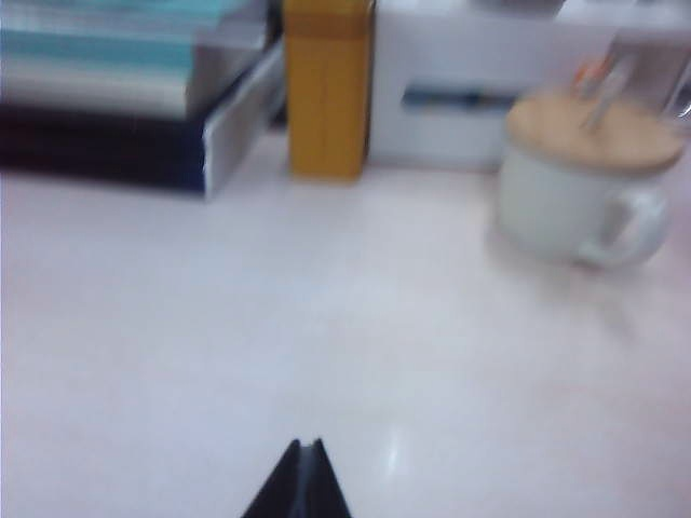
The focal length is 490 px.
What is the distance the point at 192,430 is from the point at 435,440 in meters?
0.111

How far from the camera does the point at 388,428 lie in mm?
228

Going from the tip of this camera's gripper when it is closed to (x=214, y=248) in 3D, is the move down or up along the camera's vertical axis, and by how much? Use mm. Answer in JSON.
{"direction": "up", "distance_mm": 43}

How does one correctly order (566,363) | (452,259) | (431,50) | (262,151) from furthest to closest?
(262,151), (431,50), (452,259), (566,363)

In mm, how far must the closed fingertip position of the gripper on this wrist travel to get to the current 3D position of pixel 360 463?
131

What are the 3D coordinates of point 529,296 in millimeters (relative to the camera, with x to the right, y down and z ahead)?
(109, 24, 303)

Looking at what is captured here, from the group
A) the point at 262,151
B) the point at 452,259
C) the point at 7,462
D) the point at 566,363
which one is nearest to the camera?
the point at 7,462

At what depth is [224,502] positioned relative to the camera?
20.0 centimetres

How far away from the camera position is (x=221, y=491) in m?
0.203

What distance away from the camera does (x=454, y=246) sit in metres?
0.340

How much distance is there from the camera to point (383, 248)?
0.336m

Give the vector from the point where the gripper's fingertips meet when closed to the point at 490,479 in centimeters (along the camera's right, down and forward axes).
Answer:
(6.8, 5.8, 11.5)

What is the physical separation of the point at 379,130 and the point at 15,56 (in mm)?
292

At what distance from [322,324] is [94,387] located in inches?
4.66

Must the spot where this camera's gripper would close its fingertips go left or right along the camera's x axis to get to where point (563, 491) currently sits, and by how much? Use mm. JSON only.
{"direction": "right", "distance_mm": 98}

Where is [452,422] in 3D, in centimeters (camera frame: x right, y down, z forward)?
(4.8, 7.8, 23.2)

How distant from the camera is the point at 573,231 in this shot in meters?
0.307

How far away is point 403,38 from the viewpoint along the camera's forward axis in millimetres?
361

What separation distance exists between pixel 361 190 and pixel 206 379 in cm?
20.5

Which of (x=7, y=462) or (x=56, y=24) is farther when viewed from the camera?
(x=56, y=24)

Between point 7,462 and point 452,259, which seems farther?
point 452,259

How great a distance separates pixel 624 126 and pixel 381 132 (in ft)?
0.590

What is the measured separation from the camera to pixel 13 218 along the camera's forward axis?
35.4 centimetres

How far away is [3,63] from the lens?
386mm

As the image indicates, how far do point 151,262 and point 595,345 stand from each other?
10.68 inches

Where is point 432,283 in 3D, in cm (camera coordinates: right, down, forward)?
(5.1, 1.6, 31.0)

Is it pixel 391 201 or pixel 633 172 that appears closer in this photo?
pixel 633 172
